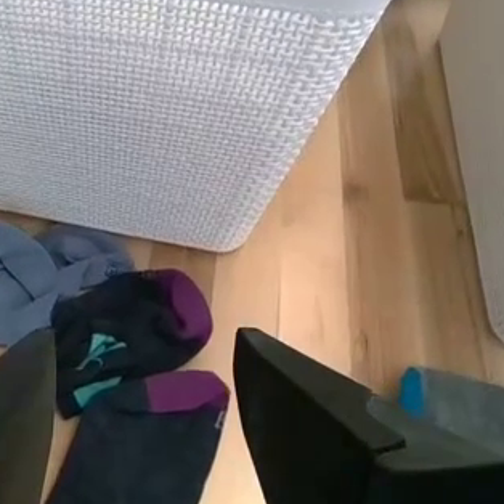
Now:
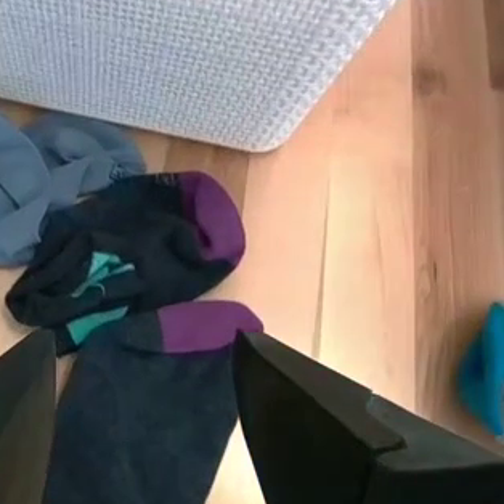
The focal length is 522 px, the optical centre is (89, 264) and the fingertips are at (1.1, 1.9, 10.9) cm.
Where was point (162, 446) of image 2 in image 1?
[151, 489]
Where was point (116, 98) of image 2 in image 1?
[109, 211]
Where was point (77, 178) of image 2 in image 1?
[79, 276]
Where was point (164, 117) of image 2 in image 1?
[147, 225]
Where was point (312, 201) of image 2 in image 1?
[265, 290]
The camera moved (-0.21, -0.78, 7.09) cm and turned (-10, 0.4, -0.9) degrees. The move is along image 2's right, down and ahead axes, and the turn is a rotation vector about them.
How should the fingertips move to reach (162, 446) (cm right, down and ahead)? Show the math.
In image 1: (151, 489)
Lens distortion: small
Without the rotation = (151, 489) rotated by (10, -0.4, 0.9) degrees = (141, 388)
Shift in y = 388 - 446 = -58 px
Pixels from centre = 388 - 264 = 124 px
Depth = (focal length * move down - pixels from centre * move ahead) / shift = (522 * (-0.78) - 124 * 7.09) / (-58) = (-407.16 - 879.16) / (-58) = -1286.32 / (-58) = 22.2 cm
Right of the camera = (x - centre x) * depth / focal length = (162 - 89) * 22.2 / 522 = 3.1 cm
Down from the camera = (y - centre y) * depth / focal length = (446 - 264) * 22.2 / 522 = 7.7 cm
Offset = (right, down, depth) - fingertips = (3.1, 7.7, 22.2) - (1.1, 1.9, 10.9) = (2.0, 5.8, 11.3) cm
Between the fingers? no
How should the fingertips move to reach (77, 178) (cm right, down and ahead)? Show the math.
In image 1: (79, 276)
Lens distortion: small
Without the rotation = (79, 276) rotated by (10, -0.4, 0.9) degrees = (76, 184)
Shift in y = 184 - 178 = 6 px, too small to triangulate
Estimated depth ~ 27.0 cm
Right of the camera = (x - centre x) * depth / focal length = (77 - 89) * 27.0 / 522 = -0.6 cm
Down from the camera = (y - centre y) * depth / focal length = (178 - 264) * 27.0 / 522 = -4.4 cm
Offset = (right, down, depth) - fingertips = (-0.6, -4.4, 27.0) - (1.1, 1.9, 10.9) = (-1.7, -6.3, 16.1) cm
Between the fingers? no
